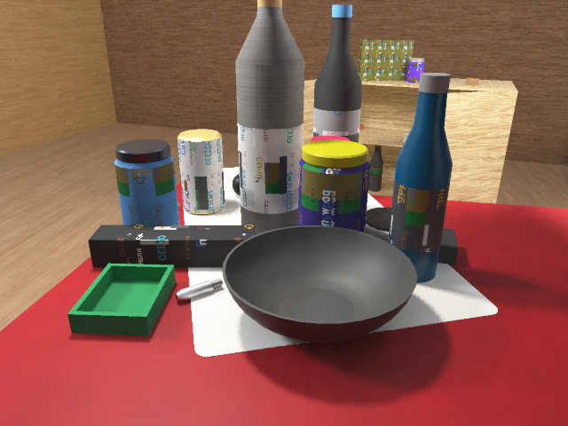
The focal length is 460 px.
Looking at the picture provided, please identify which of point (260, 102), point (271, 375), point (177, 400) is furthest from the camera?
point (260, 102)

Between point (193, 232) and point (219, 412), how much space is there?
256mm

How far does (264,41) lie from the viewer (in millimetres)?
551

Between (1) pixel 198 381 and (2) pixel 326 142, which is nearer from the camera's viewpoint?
(1) pixel 198 381

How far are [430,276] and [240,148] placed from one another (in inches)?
11.42

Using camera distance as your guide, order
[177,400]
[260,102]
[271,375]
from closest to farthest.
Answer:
1. [177,400]
2. [271,375]
3. [260,102]

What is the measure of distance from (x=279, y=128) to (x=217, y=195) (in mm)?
184

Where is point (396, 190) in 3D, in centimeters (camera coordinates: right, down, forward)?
(12.6, -2.5, 51.8)

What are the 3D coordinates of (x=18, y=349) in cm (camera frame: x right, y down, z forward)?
(-24.7, 12.7, 42.9)

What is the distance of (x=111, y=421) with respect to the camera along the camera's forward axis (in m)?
0.35

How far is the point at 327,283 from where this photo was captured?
0.53 meters

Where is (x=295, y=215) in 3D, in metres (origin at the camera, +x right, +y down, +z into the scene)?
(0.017, 0.003, 0.643)

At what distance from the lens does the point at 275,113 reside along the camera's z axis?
1.873 feet

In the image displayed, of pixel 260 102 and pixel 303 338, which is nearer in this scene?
pixel 303 338

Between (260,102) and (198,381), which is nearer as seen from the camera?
(198,381)

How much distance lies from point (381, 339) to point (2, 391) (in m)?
0.33

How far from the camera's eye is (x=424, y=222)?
50.8 centimetres

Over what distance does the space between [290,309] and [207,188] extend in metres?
0.28

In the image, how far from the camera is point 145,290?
0.52m

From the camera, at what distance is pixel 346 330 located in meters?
0.39

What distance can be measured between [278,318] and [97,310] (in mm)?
214

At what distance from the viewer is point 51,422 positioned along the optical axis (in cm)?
35.2

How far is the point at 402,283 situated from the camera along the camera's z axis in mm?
468
